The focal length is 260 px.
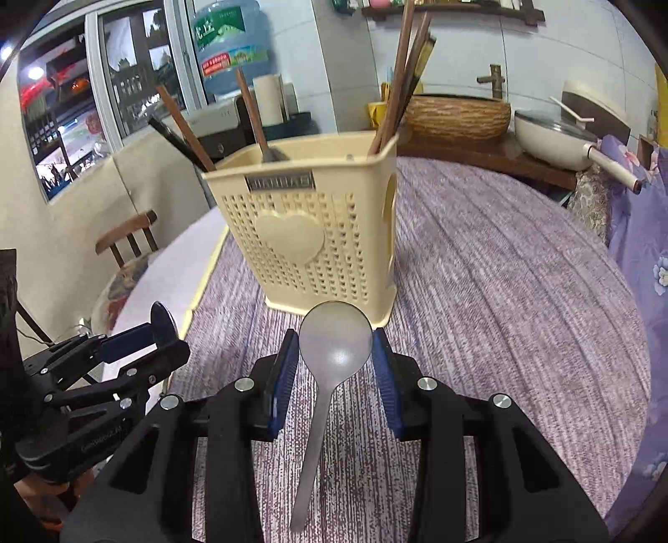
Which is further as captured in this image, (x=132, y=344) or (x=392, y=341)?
(x=392, y=341)

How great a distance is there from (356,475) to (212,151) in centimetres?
101.3

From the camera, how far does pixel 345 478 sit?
0.133m

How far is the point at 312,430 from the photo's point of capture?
98 millimetres

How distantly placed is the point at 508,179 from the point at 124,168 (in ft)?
3.741

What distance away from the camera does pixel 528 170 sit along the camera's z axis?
0.497m

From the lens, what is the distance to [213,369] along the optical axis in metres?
0.217

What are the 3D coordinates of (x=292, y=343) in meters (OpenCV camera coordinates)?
(-0.018, 0.032, 0.110)

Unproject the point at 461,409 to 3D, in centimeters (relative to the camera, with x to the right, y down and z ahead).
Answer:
(3.9, 4.3, 6.3)

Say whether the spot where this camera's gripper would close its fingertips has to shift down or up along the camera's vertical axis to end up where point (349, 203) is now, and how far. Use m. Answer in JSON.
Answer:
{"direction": "up", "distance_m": 0.075}

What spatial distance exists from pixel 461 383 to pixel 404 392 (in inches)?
5.22

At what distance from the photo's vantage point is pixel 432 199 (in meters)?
0.389

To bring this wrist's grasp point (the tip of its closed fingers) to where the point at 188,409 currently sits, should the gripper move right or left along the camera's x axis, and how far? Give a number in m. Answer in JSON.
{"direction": "left", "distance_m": 0.050}

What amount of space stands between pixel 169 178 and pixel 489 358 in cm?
107.9

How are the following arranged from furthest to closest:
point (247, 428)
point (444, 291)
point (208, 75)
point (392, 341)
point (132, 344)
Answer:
point (208, 75) → point (444, 291) → point (392, 341) → point (132, 344) → point (247, 428)

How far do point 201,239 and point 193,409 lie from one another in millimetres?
412

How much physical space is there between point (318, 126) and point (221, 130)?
0.354m

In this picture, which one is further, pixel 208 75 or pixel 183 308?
pixel 208 75

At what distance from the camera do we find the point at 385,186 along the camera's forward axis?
14.7cm

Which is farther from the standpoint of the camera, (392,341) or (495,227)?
(495,227)

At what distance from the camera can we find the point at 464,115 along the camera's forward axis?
543 millimetres

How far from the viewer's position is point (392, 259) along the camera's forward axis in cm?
22.0

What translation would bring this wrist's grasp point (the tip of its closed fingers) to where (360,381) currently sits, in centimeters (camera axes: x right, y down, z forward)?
(2.0, 5.2, 6.2)

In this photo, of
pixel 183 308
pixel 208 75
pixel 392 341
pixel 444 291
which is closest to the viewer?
pixel 392 341

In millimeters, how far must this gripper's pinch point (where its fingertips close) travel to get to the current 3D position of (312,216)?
80

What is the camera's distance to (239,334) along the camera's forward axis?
247mm

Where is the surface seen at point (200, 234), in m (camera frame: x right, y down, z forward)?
(-0.250, -0.067, 0.433)
